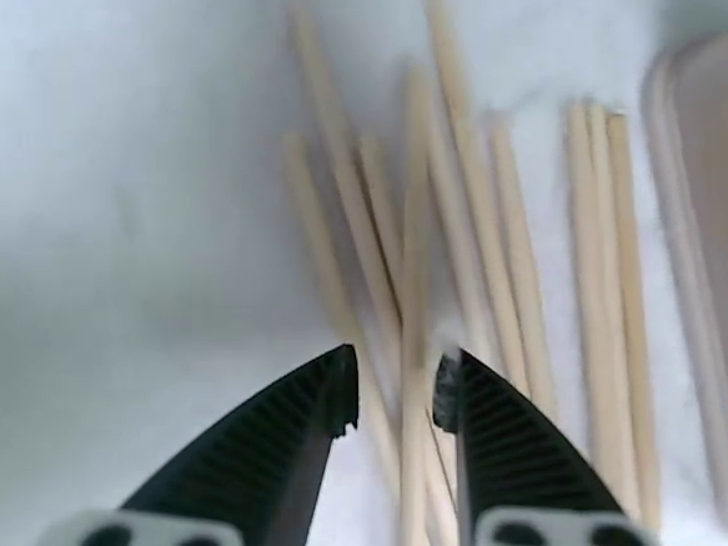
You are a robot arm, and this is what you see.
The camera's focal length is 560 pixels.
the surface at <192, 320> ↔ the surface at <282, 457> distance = 5 cm.
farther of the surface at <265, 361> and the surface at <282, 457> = The surface at <265, 361>.
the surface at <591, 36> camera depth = 15 cm.
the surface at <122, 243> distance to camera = 14 cm.
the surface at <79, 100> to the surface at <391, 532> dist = 13 cm.
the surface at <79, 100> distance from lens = 13 cm.
